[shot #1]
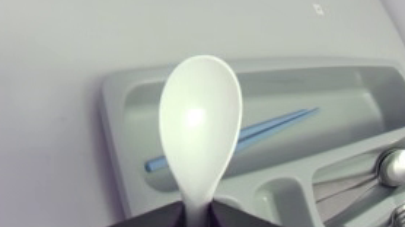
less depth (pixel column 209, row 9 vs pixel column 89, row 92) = pixel column 89, row 92
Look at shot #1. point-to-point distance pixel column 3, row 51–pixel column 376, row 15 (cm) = 59.7
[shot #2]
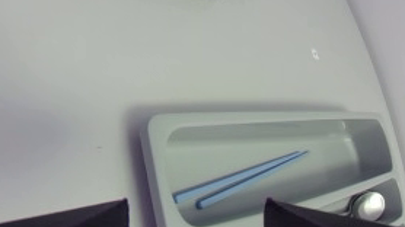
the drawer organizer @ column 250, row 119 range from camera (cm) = 27.0
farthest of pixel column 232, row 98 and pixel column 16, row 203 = pixel column 232, row 98
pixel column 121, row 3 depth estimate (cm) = 28.8
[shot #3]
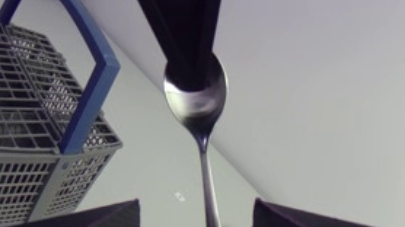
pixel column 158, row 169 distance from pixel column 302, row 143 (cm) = 33.9
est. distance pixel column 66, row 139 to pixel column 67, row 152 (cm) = 1.3
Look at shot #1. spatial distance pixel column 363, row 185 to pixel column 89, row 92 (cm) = 27.9
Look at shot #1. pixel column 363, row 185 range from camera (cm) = 31.4
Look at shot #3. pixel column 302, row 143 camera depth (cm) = 72.0
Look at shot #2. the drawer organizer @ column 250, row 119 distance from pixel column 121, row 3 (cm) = 15.7
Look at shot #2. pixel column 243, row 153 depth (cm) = 30.9
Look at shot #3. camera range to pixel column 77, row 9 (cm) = 26.5
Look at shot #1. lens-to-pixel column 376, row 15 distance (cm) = 54.5
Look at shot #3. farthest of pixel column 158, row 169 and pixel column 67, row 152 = pixel column 158, row 169
